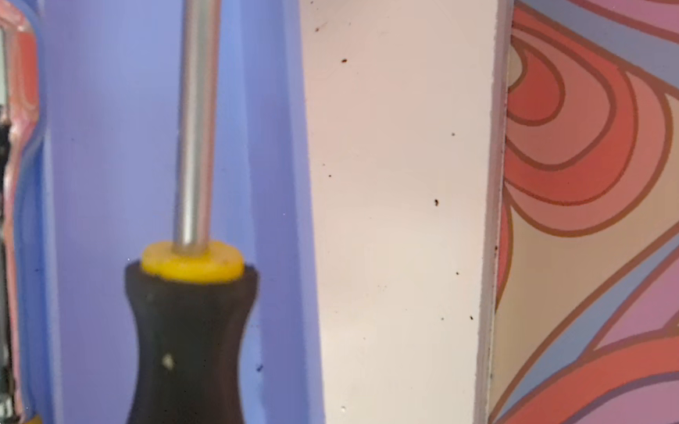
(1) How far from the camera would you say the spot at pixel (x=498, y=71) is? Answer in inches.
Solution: 15.0 inches
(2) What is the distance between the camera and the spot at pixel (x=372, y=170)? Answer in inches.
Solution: 12.3 inches
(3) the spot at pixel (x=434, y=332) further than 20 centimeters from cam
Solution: Yes
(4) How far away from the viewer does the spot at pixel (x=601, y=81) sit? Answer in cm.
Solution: 40.0 centimeters
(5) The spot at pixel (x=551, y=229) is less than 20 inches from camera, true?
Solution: Yes
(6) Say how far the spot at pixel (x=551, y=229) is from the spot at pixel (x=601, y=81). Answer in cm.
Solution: 9.2 centimeters
